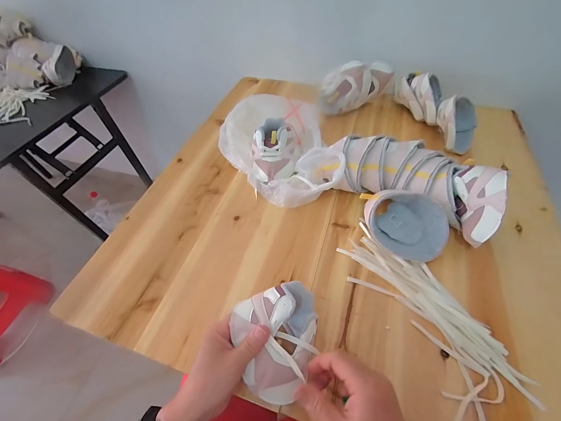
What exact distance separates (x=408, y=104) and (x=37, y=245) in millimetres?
1884

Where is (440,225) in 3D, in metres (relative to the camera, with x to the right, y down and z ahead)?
(0.255, 0.024, 0.408)

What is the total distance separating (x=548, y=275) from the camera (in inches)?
15.14

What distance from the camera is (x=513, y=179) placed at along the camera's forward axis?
515mm

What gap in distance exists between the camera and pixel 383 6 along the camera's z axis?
118.1cm

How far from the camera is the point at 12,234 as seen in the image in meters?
1.368

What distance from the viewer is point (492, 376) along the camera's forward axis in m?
0.316

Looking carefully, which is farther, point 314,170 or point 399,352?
point 314,170

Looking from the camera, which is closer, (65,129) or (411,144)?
(411,144)

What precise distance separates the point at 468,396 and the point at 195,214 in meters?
0.486

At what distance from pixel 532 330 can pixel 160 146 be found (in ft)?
6.107

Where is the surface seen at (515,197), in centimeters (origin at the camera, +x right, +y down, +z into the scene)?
(44.8, -2.6, 48.7)

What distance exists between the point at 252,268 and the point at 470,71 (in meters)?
1.362

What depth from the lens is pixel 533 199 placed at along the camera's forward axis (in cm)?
48.1

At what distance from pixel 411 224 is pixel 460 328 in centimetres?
16.3

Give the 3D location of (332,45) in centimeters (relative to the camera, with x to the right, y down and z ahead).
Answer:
(29.1, -93.2, 144.0)

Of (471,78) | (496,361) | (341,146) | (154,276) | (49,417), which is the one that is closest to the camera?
(496,361)

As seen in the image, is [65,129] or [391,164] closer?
[391,164]

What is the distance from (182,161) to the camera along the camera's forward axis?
1.965 ft

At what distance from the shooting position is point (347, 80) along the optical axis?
62.7 cm

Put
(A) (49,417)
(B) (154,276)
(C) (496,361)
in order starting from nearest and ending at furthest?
(C) (496,361) < (B) (154,276) < (A) (49,417)

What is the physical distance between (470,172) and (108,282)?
613mm

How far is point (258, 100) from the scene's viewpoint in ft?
2.011
